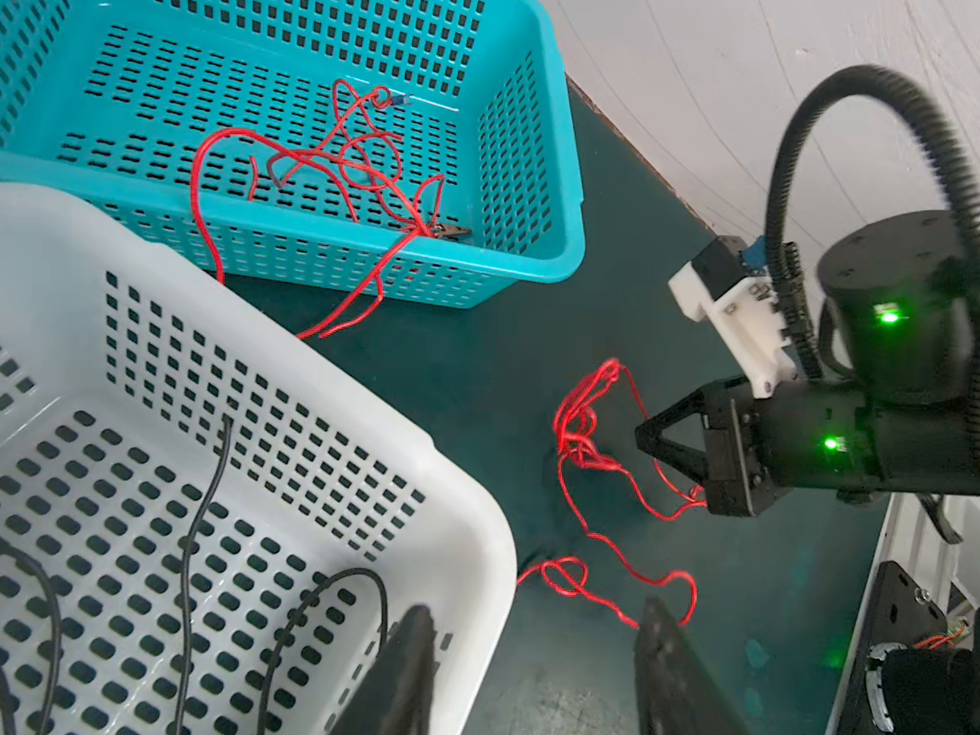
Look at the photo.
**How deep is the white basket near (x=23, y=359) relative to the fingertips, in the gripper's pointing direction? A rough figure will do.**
14 cm.

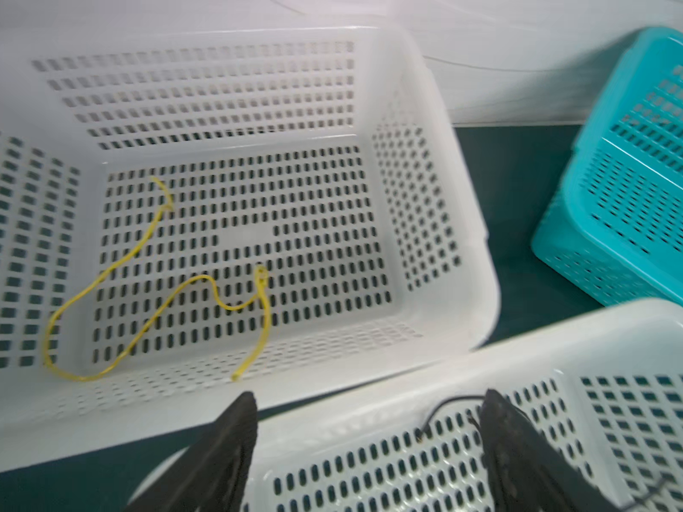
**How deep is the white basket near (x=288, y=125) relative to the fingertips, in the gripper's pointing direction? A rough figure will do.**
26 cm.

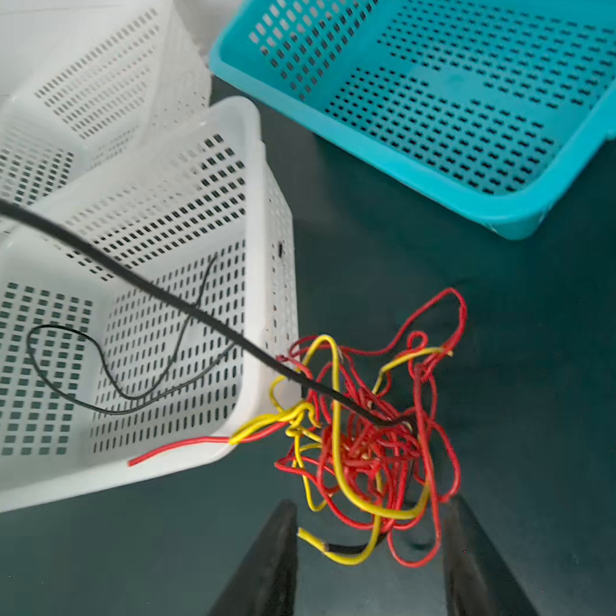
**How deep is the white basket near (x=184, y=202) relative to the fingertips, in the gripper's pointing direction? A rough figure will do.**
33 cm.

